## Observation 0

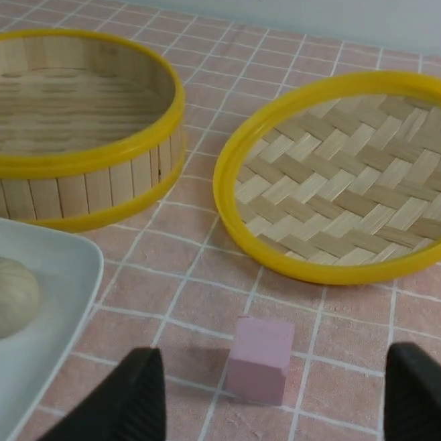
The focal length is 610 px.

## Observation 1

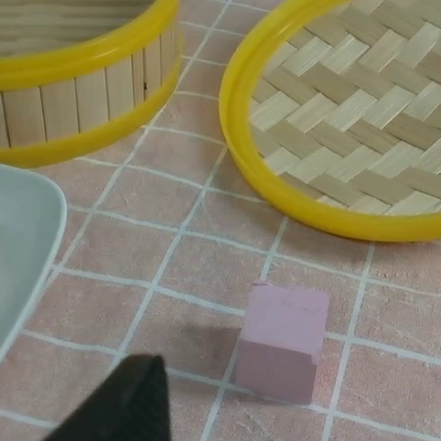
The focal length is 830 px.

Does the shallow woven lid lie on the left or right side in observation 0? Right
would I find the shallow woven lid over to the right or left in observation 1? Right
